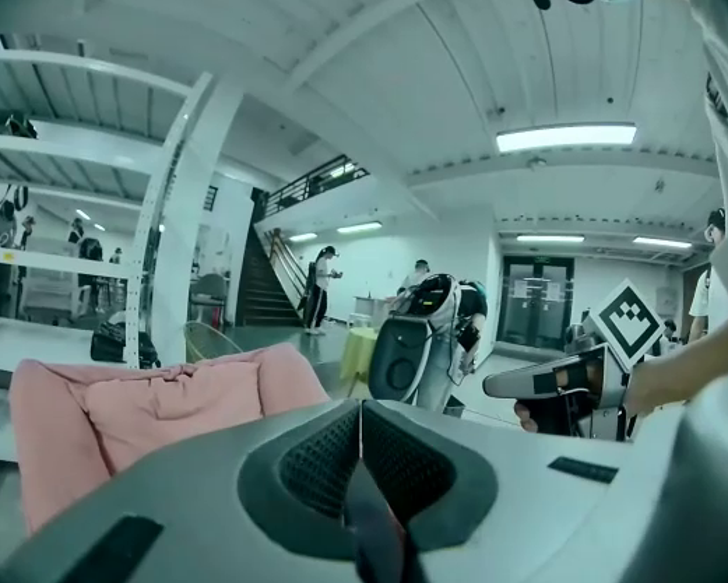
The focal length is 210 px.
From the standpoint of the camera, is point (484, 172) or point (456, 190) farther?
point (456, 190)

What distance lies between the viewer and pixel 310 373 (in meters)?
0.552

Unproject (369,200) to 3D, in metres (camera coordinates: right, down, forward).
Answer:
(0.114, -1.762, 3.921)

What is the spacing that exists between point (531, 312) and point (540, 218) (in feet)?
8.248

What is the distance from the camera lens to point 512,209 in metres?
3.174

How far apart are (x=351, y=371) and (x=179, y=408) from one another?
4.964 ft

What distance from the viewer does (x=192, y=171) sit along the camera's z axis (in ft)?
3.309

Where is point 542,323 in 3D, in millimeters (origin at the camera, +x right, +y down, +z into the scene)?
(4466, 783, 4375)

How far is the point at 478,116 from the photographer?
157.1 centimetres

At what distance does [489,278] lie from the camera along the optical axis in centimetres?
340.7

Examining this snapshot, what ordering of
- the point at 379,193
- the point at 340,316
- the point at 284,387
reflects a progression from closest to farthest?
the point at 284,387
the point at 379,193
the point at 340,316

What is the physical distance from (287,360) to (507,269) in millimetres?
6039

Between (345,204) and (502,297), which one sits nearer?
(345,204)

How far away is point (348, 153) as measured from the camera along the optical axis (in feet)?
7.027

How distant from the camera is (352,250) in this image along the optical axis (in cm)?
483.0

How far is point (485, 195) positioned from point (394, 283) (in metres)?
2.245

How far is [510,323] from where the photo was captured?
4.845 metres
